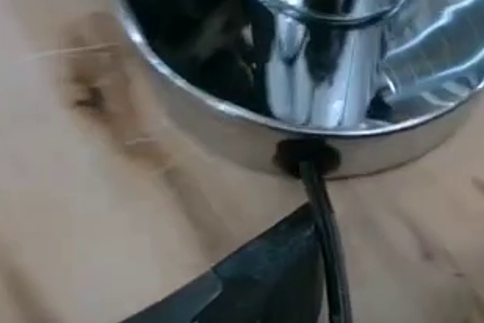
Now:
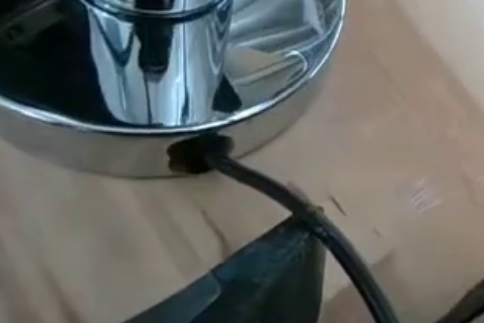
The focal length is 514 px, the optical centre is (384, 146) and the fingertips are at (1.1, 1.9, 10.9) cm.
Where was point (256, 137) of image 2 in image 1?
[419, 144]
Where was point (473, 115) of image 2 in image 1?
out of view
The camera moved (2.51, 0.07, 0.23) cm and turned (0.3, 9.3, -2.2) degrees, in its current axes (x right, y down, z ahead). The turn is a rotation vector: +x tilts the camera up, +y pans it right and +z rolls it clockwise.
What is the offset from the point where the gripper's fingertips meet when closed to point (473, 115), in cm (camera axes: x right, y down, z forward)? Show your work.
Same point in image 1: out of view, so can't triangulate
Depth ~ 15.8 cm
Right of the camera = (x - centre x) * depth / focal length = (473 - 384) * 15.8 / 514 = 2.7 cm
Down from the camera = (y - centre y) * depth / focal length = (115 - 146) * 15.8 / 514 = -1.0 cm
Offset = (right, down, depth) - fingertips = (2.7, -1.0, 15.8) - (1.1, 1.9, 10.9) = (1.6, -2.9, 4.9) cm
Between the fingers? no
